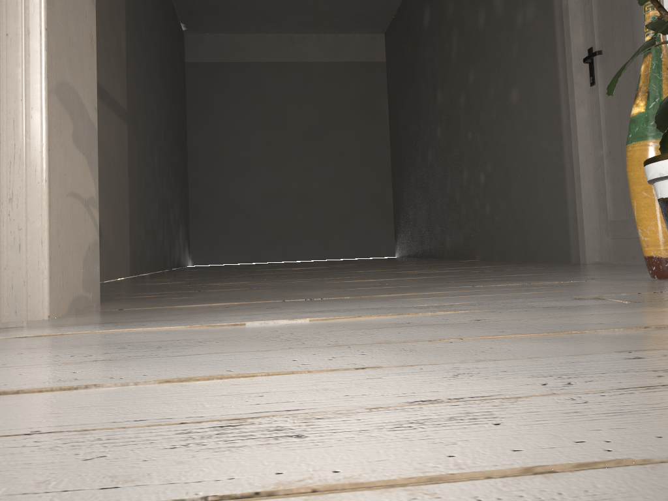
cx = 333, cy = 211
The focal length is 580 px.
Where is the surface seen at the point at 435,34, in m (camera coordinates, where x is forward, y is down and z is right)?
(5.53, -1.69, 0.97)

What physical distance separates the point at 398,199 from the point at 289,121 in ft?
5.75

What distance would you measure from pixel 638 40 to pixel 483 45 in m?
1.69

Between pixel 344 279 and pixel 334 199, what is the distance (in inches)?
198

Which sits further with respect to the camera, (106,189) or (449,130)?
(449,130)

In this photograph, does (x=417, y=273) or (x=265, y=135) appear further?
(x=265, y=135)

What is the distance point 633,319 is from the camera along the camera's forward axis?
944 millimetres

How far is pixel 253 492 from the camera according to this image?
0.33 meters

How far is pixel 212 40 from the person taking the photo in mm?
7504

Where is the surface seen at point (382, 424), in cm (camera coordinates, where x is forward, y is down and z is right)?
(44, 16, 4)

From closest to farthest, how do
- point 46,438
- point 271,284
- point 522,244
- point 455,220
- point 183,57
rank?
point 46,438 → point 271,284 → point 522,244 → point 455,220 → point 183,57

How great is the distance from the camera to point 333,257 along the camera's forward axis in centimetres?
749

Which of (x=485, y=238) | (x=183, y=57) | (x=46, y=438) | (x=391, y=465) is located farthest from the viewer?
(x=183, y=57)

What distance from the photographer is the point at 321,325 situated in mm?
1041

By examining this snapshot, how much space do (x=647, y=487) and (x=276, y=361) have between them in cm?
47

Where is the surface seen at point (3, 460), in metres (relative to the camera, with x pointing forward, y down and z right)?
(0.40, 0.17, -0.23)

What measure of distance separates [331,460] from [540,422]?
0.17m

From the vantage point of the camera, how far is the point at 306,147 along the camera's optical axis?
7.55m

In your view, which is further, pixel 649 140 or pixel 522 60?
pixel 522 60

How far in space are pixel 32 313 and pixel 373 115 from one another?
21.8 ft

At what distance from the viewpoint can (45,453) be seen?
0.41 meters

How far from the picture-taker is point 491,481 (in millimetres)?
330

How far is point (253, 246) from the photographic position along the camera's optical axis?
738 centimetres
